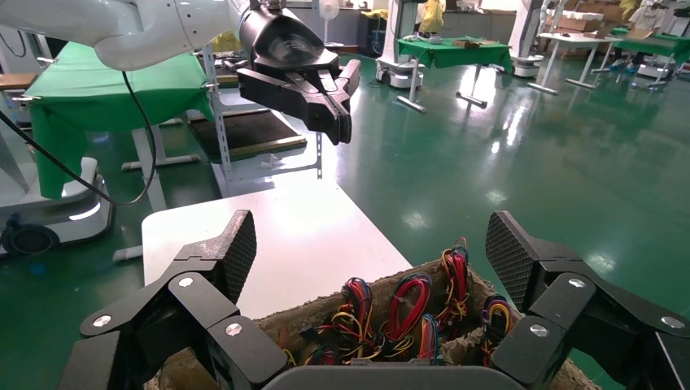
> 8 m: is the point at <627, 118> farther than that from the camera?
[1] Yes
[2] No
[2]
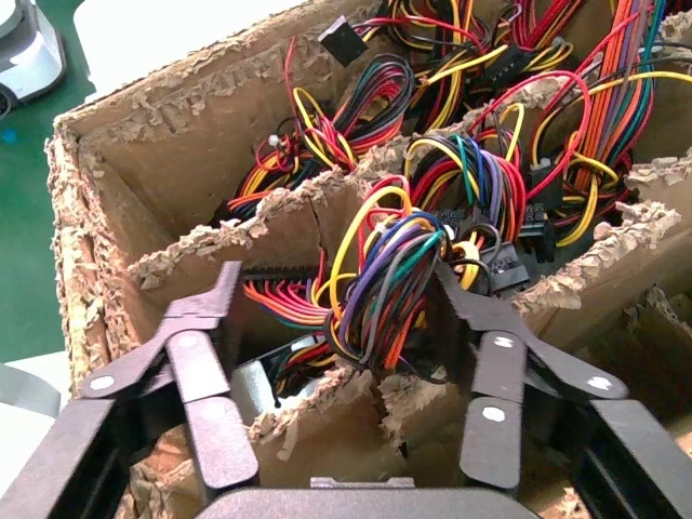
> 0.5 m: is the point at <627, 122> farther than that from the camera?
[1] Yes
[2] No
[2]
